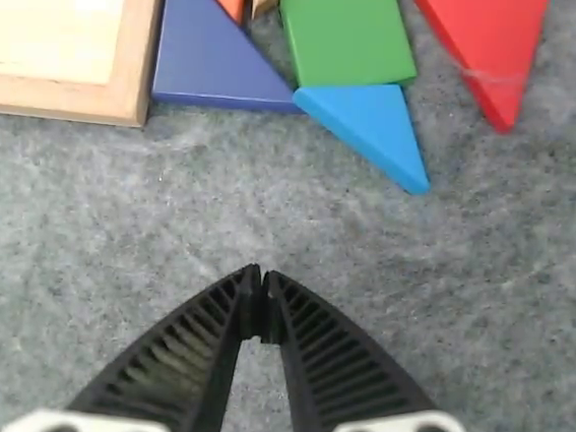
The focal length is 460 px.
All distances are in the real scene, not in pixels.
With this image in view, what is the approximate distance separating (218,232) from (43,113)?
6.6 cm

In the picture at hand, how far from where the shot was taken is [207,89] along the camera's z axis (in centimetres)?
13.6

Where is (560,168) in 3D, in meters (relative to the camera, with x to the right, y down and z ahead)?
(0.080, -0.014, 0.134)

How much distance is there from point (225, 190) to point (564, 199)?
10.0 cm

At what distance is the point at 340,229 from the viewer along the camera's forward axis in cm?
13.7

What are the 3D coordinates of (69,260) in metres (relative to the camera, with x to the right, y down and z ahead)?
(-0.067, 0.014, 0.142)

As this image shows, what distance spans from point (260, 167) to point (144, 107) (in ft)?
0.14

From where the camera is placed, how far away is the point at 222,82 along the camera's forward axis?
5.35 inches

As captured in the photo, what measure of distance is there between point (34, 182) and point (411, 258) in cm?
11.9

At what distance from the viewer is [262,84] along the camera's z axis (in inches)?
5.33

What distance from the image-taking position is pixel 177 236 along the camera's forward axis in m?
0.14

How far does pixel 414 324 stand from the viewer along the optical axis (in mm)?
133

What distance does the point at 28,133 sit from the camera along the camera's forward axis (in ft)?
0.48

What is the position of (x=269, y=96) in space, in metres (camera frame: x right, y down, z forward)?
(-0.005, -0.036, 0.135)

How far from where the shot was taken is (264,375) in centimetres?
13.5

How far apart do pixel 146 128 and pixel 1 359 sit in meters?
0.08

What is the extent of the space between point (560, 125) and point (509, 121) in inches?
0.64

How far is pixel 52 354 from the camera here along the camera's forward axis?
14.0 cm
